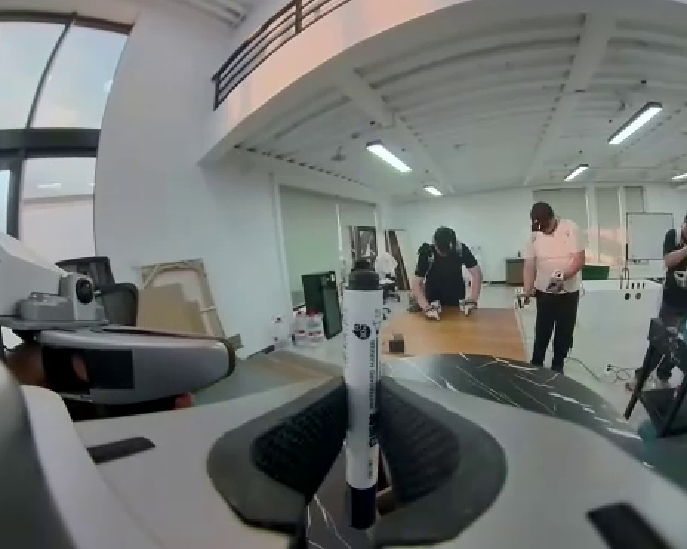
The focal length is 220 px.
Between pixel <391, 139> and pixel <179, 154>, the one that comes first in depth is pixel <179, 154>.
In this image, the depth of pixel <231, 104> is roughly 1.78 meters.
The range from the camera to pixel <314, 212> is 4.08 meters.
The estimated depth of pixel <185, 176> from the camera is 2.26 meters.
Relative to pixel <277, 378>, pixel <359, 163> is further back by 1.44 meters.
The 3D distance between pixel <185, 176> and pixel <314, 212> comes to 2.27 meters.
